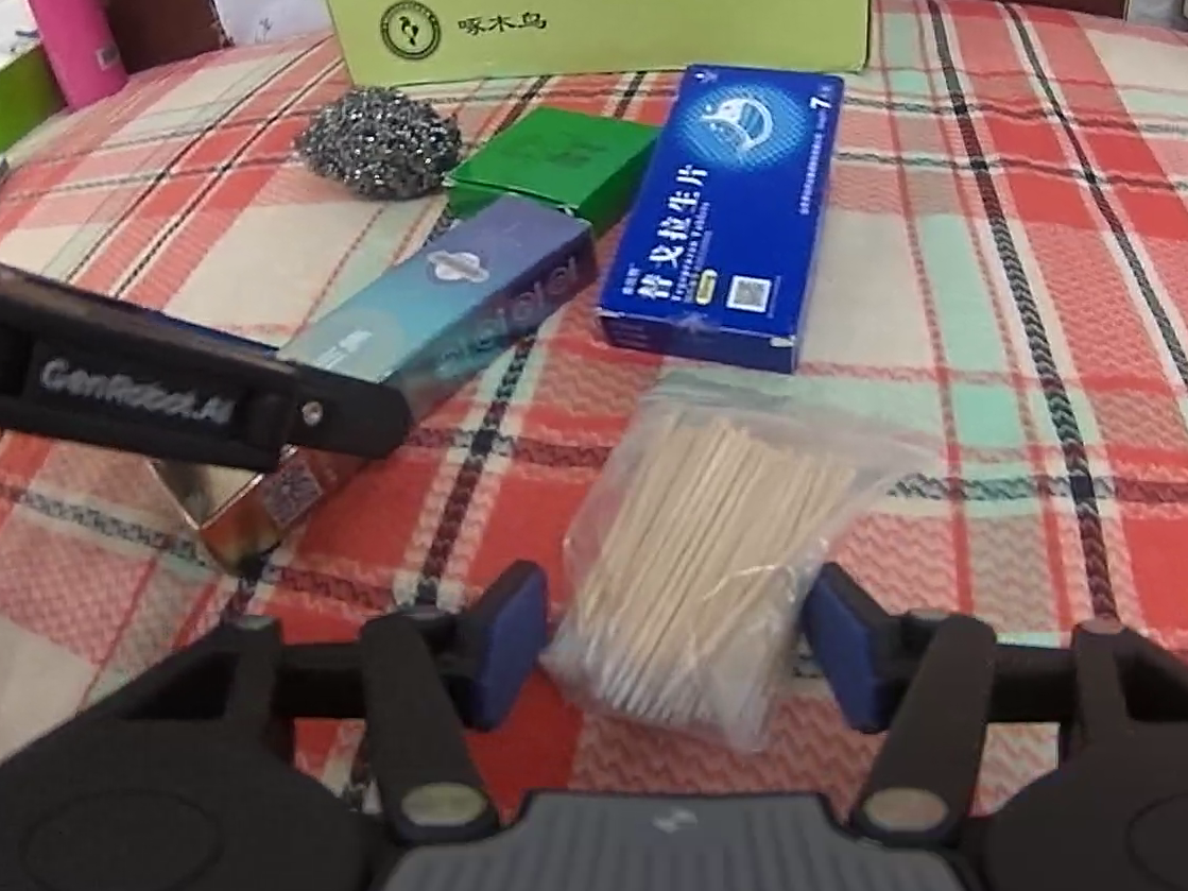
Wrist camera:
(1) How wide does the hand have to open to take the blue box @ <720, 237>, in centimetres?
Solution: 5.6
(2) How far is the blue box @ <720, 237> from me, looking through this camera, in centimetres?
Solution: 22.6
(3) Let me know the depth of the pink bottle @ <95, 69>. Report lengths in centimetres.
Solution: 51.2
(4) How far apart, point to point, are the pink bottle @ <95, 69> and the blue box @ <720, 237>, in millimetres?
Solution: 634
